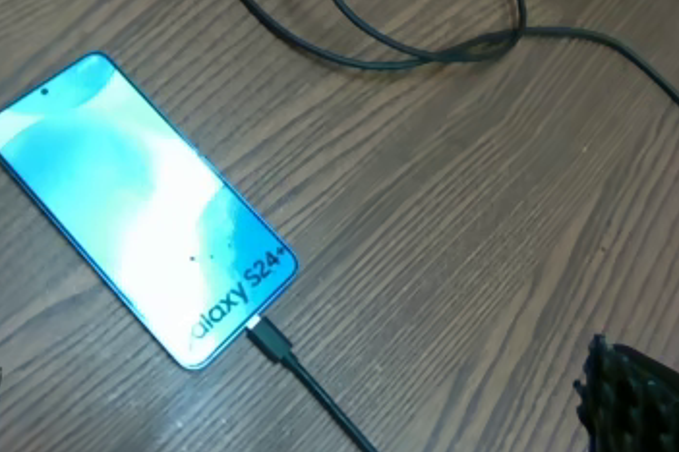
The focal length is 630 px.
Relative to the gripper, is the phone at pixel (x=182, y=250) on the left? Yes.
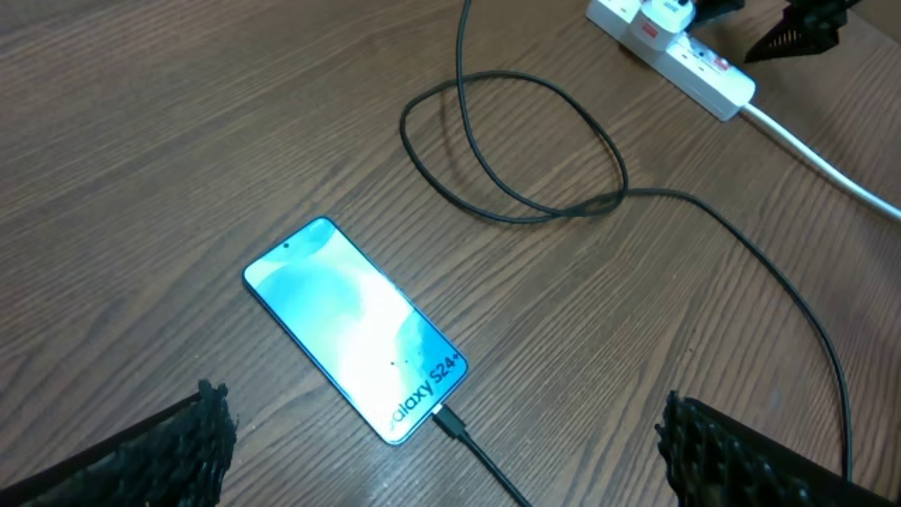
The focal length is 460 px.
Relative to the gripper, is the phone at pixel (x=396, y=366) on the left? Yes.
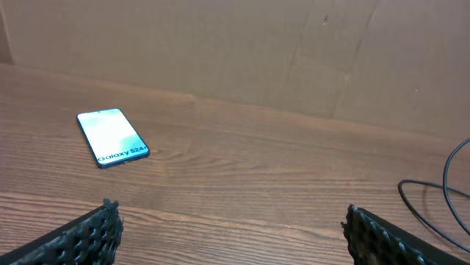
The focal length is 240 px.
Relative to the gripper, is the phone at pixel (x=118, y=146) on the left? Yes.
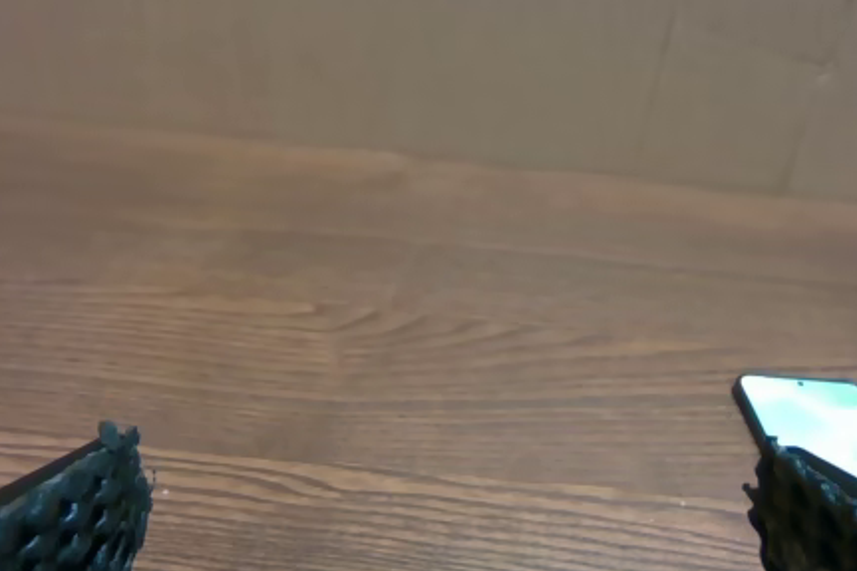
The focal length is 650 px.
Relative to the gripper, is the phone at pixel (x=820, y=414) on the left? No.
